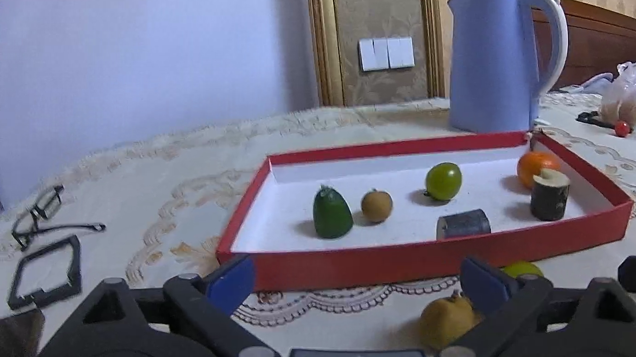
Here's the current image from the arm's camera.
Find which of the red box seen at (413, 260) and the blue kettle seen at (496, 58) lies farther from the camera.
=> the blue kettle
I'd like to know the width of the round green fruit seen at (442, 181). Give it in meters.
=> 0.034 meters
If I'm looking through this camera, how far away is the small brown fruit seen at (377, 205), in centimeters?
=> 27.6 centimeters
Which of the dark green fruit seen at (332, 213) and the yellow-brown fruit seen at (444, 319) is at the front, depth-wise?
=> the yellow-brown fruit
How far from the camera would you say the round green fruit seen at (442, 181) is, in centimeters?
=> 29.7 centimeters
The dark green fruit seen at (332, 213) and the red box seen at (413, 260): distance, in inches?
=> 3.3 inches
